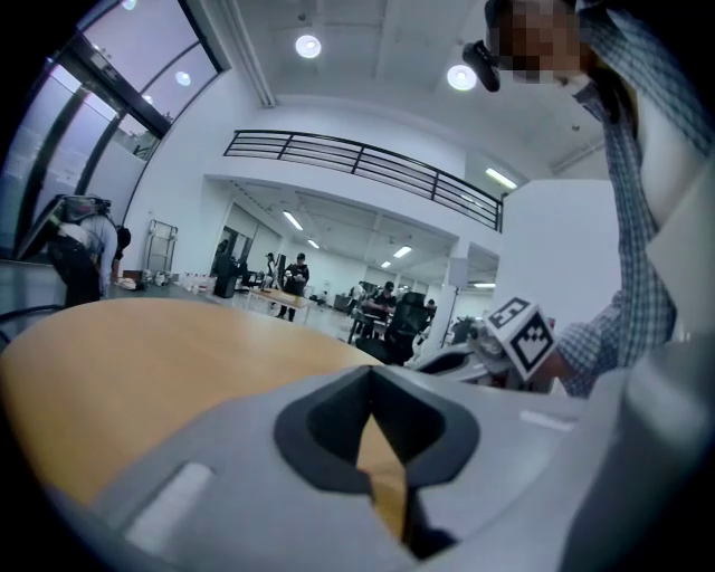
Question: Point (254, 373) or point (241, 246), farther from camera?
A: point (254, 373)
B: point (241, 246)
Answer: B

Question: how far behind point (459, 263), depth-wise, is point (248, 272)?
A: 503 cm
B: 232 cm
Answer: B

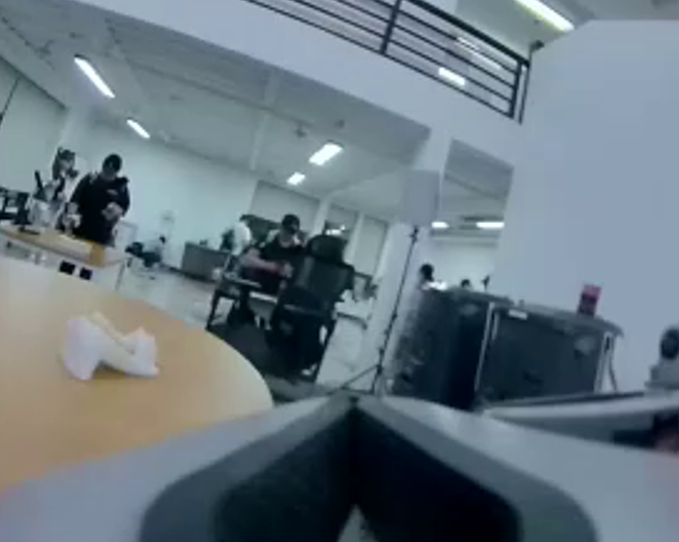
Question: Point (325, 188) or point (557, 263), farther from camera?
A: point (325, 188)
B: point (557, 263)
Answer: A

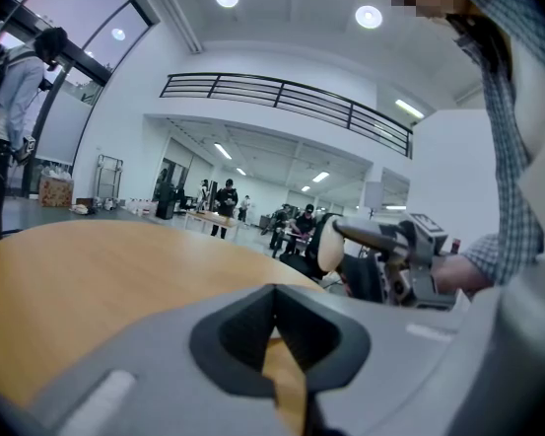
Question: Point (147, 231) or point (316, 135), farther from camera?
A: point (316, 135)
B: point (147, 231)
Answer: A

